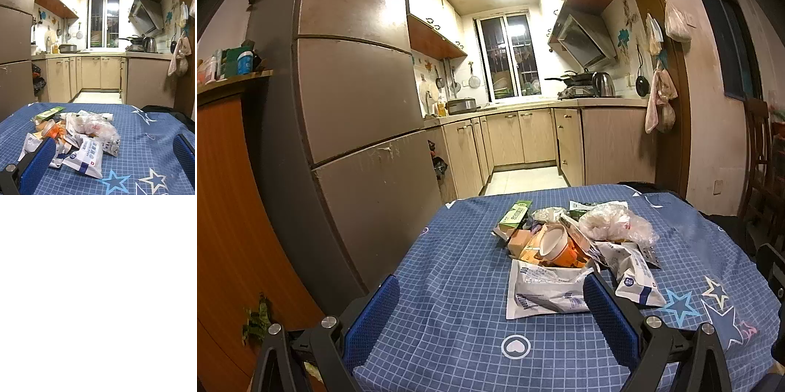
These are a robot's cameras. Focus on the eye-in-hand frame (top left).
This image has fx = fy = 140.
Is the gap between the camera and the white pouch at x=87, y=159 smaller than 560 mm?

Yes

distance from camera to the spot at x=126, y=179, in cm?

Roughly 26.1 cm

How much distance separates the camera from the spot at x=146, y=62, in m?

Roughly 1.220 m

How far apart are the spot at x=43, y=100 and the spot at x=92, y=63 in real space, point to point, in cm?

Roughly 158.2 cm

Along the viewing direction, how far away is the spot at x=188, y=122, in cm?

Roughly 91.3 cm

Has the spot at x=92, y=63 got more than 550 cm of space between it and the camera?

No

